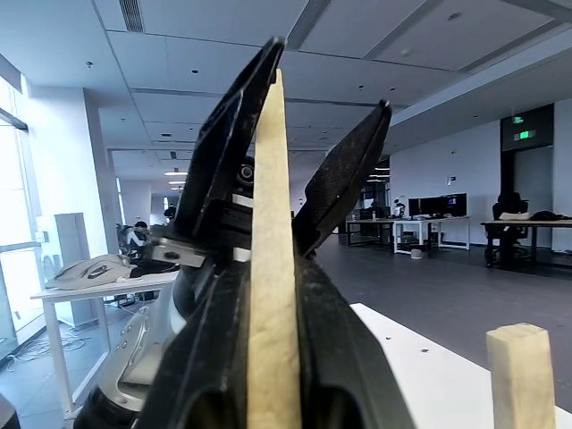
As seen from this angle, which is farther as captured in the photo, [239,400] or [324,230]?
[324,230]

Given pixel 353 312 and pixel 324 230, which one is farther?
pixel 324 230

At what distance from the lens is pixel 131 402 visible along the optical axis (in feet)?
0.662

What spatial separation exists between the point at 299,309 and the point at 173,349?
0.099ft

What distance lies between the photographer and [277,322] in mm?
68

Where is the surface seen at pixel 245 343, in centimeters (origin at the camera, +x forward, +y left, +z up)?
(6.2, 0.9, -2.5)

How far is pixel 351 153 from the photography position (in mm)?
106

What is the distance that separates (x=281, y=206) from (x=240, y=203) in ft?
0.129

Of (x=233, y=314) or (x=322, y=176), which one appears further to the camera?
(x=322, y=176)

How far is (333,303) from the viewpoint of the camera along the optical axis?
6.8 centimetres

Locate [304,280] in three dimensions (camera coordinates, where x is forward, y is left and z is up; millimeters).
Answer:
(74, -6, -13)

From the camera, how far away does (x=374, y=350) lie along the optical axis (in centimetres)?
6.1

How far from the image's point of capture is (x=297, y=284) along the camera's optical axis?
0.074 m

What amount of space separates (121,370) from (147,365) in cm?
2.8

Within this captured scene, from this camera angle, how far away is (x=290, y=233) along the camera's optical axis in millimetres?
82

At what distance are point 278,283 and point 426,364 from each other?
54.7 cm

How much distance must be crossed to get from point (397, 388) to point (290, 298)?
0.030m

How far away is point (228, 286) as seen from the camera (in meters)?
0.072

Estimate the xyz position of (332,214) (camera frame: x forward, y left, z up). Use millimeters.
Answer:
(108, -19, 8)

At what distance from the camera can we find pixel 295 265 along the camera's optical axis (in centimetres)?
7.9
